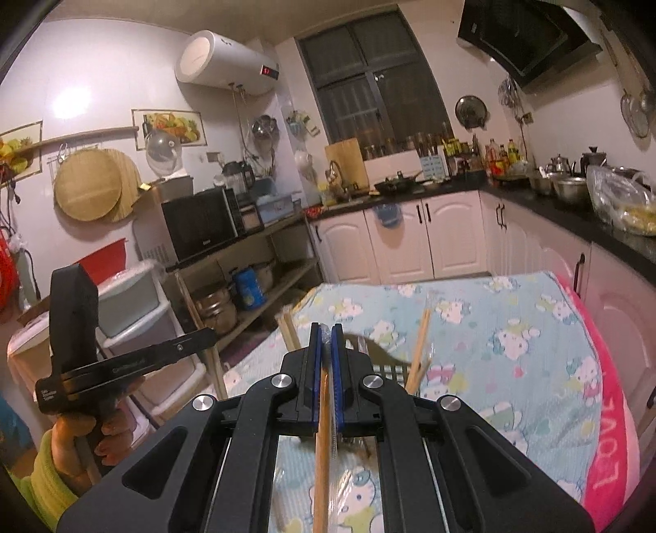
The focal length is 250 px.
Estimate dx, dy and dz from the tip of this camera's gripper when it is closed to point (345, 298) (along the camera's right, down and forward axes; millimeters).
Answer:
(59, 50, 622)

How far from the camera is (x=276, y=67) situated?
1590 millimetres

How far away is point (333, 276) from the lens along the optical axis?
197.9 cm

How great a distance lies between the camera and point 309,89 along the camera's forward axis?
1969mm

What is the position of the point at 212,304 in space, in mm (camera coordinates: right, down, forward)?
(-489, 148, 1003)

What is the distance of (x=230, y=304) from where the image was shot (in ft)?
3.533

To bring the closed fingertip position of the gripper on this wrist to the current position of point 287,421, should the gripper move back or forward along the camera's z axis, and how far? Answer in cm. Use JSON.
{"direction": "back", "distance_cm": 6.5}

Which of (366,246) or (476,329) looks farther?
(366,246)

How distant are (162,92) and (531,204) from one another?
2.044 meters

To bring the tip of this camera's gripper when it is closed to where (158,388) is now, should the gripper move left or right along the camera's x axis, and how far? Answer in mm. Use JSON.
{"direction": "left", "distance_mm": 632}

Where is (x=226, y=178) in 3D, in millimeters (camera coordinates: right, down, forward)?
(-568, -522, 1308)

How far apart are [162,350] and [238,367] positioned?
1.422 ft

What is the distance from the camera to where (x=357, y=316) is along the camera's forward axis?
640 mm

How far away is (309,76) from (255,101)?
615 mm

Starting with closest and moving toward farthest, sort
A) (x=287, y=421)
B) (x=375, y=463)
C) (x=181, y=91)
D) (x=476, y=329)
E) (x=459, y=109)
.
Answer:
(x=287, y=421), (x=375, y=463), (x=476, y=329), (x=181, y=91), (x=459, y=109)

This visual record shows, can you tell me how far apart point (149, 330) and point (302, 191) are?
1.555m

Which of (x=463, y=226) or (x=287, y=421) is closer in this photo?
(x=287, y=421)

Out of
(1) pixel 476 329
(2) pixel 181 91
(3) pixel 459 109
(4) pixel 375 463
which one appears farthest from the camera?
(3) pixel 459 109

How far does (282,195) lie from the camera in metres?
1.669

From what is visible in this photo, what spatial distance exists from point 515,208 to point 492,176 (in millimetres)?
900

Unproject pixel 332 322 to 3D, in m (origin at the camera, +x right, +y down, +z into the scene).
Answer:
(0.017, 0.137, 0.649)

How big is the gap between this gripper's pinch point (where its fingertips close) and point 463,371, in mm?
345

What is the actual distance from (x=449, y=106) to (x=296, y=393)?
7.710ft

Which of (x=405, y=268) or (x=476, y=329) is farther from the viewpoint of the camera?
(x=405, y=268)

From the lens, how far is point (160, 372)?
0.734 meters

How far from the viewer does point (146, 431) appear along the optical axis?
606mm

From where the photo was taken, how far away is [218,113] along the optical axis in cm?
153.2
